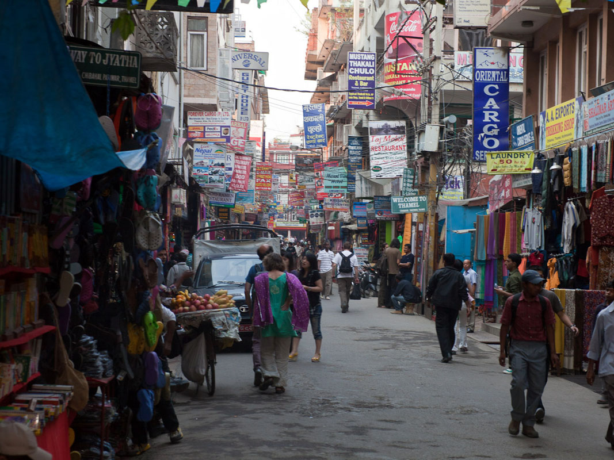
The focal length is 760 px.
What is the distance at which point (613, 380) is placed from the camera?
7425 mm

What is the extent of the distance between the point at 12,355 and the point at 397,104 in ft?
112

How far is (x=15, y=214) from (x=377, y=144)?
26.5 m

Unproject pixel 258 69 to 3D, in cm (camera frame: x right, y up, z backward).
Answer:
(-280, 931, -4384)

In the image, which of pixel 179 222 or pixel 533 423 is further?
pixel 179 222

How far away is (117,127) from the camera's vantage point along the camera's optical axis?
7.16 m

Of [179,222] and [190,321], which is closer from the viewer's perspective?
[190,321]

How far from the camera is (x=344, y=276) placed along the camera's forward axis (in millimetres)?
23351

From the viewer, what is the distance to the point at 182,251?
19.9 meters

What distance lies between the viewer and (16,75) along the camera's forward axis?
4091mm

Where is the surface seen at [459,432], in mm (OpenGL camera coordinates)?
(1624, -2154, -8050)

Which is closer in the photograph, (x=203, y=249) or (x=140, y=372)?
(x=140, y=372)

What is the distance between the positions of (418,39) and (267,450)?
32.7 metres

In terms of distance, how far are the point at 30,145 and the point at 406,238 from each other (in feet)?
90.3

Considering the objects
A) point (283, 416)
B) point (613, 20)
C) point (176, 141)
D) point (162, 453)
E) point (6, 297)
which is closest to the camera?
point (6, 297)

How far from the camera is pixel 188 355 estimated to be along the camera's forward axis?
32.6 ft

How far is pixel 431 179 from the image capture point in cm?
2439

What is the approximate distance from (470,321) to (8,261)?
1485 cm

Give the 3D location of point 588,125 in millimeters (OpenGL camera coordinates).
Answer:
(5198, 1929, -13943)

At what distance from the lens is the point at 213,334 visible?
33.0 feet

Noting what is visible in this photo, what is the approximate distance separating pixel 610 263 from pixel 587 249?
1.33 metres

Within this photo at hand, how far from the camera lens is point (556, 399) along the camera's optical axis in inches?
405

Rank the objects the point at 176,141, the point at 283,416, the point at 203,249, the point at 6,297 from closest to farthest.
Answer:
the point at 6,297 < the point at 283,416 < the point at 203,249 < the point at 176,141
